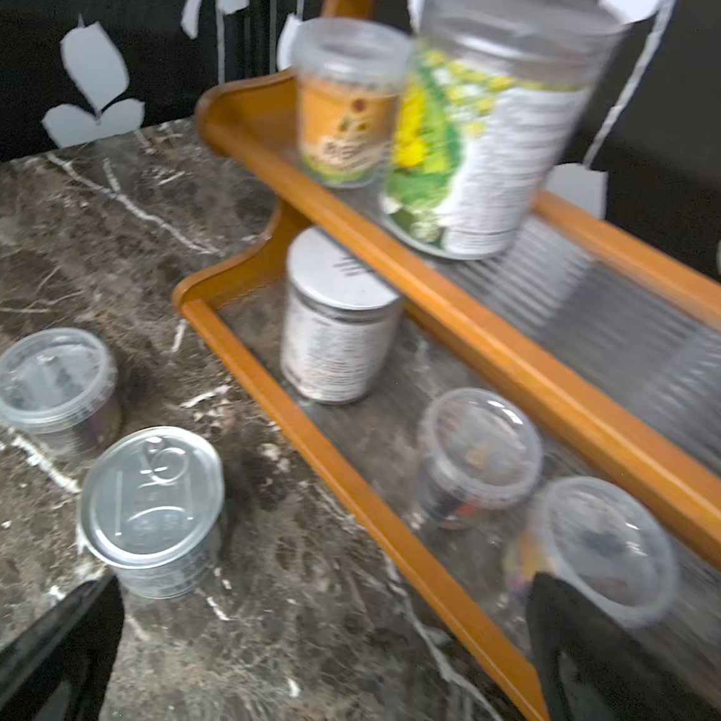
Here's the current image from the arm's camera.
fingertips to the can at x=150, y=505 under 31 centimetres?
Yes.
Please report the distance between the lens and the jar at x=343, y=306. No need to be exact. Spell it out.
Twenty-five centimetres.
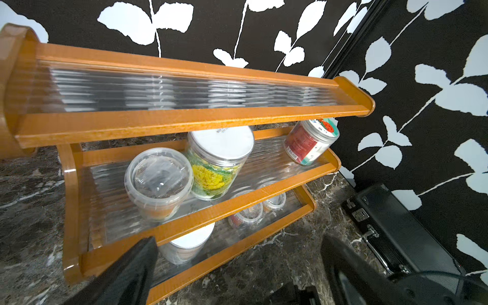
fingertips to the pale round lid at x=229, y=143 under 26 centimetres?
Yes.
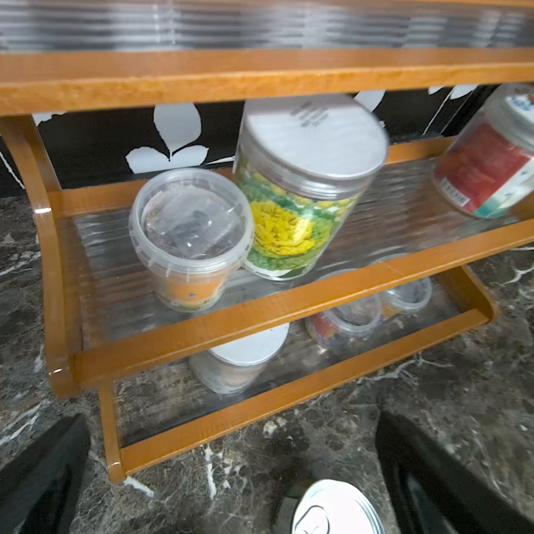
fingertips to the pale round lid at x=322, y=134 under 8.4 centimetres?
No.
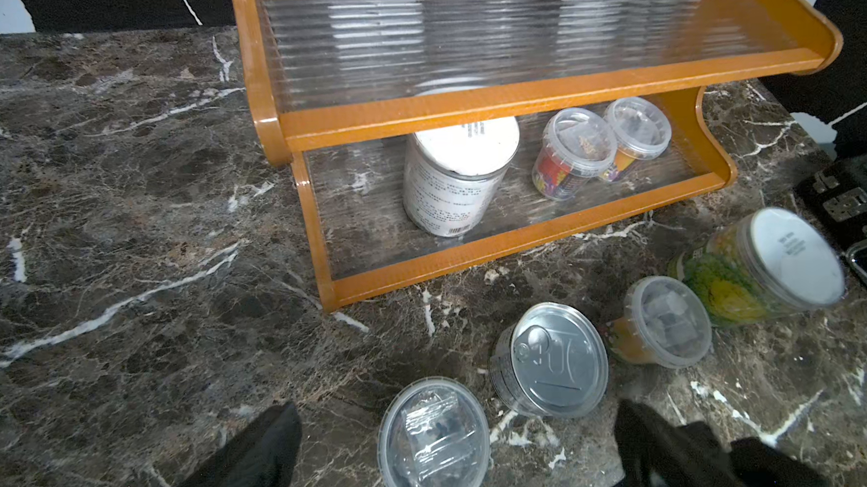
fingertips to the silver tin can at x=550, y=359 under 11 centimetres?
No.
